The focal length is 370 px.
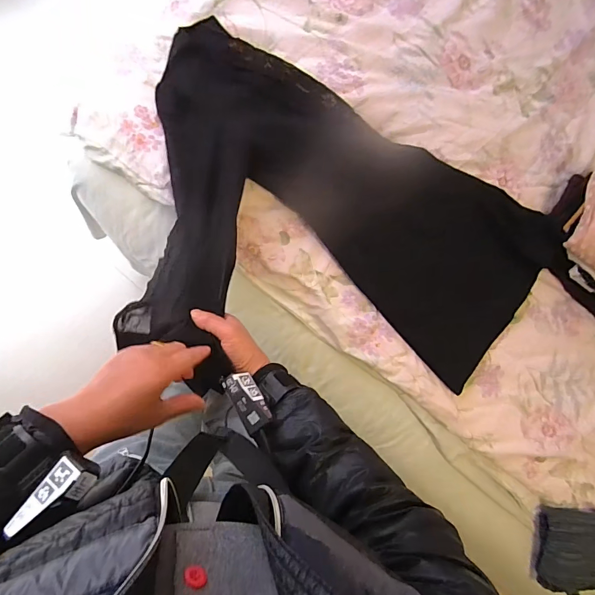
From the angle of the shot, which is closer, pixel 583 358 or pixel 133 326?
pixel 133 326

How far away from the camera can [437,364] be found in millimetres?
750

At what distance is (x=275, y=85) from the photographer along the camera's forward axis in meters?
0.704

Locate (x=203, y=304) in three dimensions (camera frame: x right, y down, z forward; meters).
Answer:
(-0.122, 0.011, 0.486)

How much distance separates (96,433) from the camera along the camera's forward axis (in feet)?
1.039

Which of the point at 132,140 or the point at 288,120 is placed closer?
the point at 132,140

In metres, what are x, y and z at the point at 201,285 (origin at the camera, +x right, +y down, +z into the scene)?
(-0.128, -0.014, 0.497)

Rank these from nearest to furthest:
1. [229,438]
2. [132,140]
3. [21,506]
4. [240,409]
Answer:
[21,506], [240,409], [229,438], [132,140]

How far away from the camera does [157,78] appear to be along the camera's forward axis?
0.687 m

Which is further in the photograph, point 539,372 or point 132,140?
point 539,372

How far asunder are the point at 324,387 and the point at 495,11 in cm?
83.3

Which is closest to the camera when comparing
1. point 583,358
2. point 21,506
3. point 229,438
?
point 21,506

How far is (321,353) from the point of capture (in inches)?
28.59

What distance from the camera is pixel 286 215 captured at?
727 mm

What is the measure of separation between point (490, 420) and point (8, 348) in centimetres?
140.1

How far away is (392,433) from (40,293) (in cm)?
122.4

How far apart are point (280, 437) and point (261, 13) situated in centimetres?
74.3

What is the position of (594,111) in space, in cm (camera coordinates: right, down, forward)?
(61.7, -38.1, 83.3)

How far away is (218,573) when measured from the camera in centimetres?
18.6

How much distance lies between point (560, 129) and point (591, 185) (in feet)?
0.514

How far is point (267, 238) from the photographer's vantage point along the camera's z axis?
2.310 feet

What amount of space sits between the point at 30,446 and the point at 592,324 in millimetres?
991

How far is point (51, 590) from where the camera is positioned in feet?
0.487
